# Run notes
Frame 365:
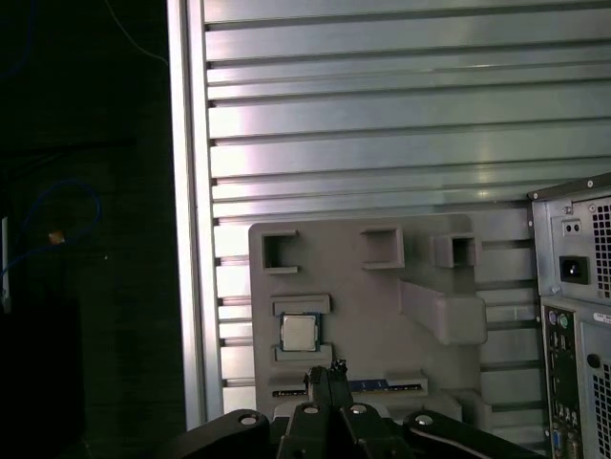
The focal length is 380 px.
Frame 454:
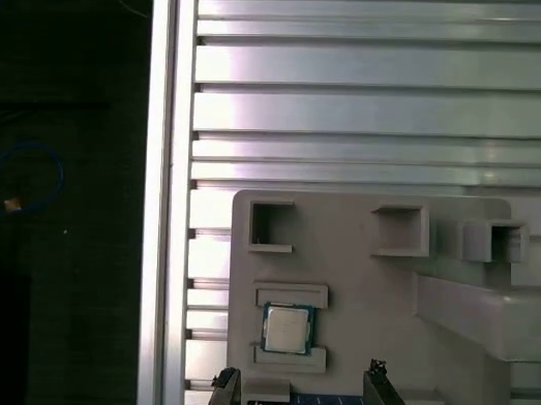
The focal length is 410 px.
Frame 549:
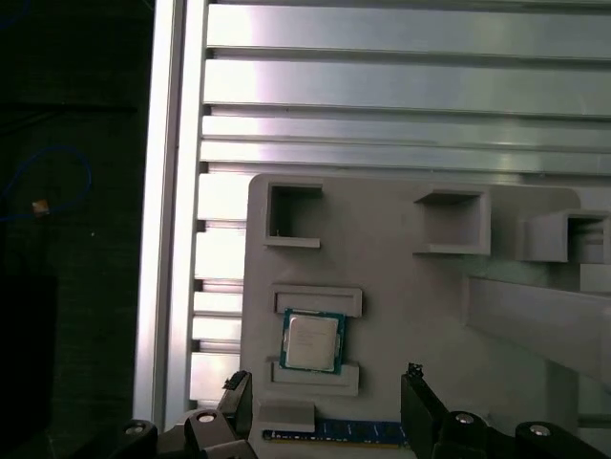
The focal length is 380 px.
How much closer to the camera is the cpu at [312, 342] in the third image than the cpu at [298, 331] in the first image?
12.4 cm
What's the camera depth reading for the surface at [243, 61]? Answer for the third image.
26.2 cm
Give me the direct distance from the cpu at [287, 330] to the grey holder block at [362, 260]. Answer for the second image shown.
7.9 cm
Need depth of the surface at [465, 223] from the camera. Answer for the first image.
37.3 cm
